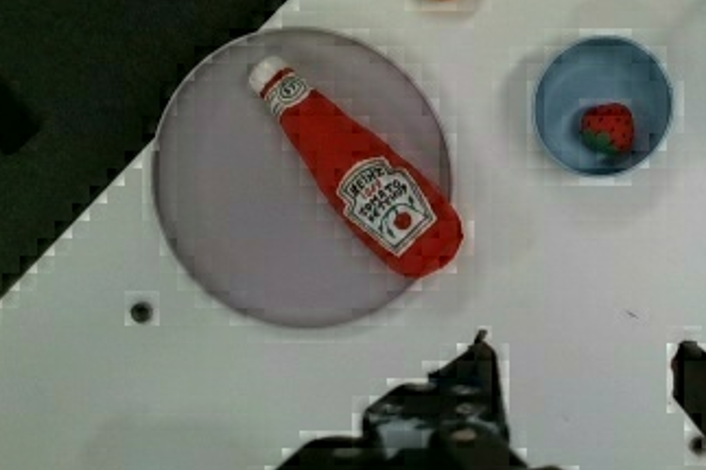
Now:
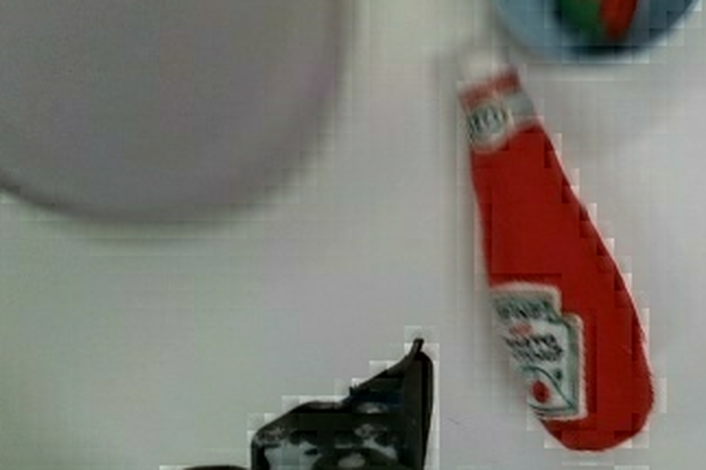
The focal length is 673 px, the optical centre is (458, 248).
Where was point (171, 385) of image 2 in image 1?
[191, 313]
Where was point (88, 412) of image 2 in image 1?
[139, 341]
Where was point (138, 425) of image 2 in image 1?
[175, 342]
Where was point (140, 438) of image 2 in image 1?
[178, 350]
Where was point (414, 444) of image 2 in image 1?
on the gripper
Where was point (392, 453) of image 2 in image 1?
on the gripper
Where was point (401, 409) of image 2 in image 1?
on the gripper
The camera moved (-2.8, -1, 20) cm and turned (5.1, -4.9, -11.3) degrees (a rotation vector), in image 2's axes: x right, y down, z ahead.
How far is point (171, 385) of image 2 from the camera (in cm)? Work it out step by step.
Match in image 1: (191, 313)
Lens distortion: small
With the camera's turn undone = (191, 313) rotated by (-5.1, 4.9, 11.3) degrees = (240, 324)
Parallax in x = 240 - 171 = 69 px
Pixels from centre = 240 - 458 = -218 px
Depth = (focal length * move right - pixels from centre * move ahead) / parallax = (673 * (-2.8) - (-218) * 20) / 69 = (-1884.4 - (-4360)) / 69 = 2475.6 / 69 = 35.9 cm
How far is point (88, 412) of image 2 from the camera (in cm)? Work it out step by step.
Match in image 1: (139, 341)
Lens distortion: small
With the camera's turn undone = (139, 341) rotated by (-5.1, 4.9, 11.3) degrees = (186, 340)
Parallax in x = 186 - 88 = 98 px
Pixels from centre = 186 - 458 = -272 px
Depth = (focal length * move right - pixels from centre * move ahead) / parallax = (673 * (-2.8) - (-272) * 20) / 98 = (-1884.4 - (-5440)) / 98 = 3555.6 / 98 = 36.3 cm
